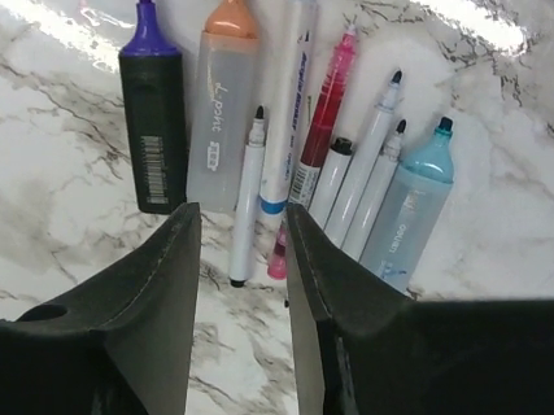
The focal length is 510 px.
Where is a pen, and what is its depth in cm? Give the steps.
Pixel: (240, 265)
Endpoints: (239, 286), (256, 111)
Size in the image = sqrt((256 - 239)^2 + (286 - 111)^2) = 176 px
Real size: about 8.4 cm
Depth = focal length * real size / size in the image = 510 * 8.4 / 176 = 24.3 cm
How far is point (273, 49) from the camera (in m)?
0.215
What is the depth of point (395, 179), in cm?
21.5
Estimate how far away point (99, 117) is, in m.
0.238
